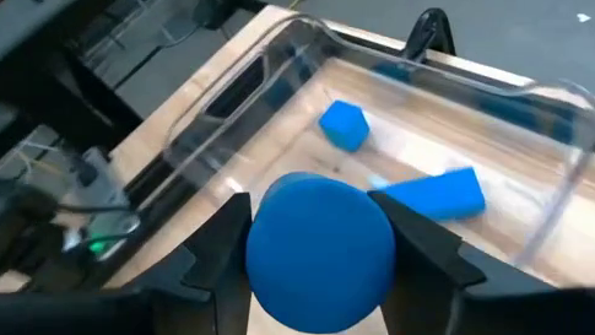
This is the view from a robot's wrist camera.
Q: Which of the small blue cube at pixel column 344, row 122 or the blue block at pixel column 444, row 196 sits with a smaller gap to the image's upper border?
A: the small blue cube
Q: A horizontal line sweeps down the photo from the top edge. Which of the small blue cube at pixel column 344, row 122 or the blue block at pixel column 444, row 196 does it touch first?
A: the small blue cube
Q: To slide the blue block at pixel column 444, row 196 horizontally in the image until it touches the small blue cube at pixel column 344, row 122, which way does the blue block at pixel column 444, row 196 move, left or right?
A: left
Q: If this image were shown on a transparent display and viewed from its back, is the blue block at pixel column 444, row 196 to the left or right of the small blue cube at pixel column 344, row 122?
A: left
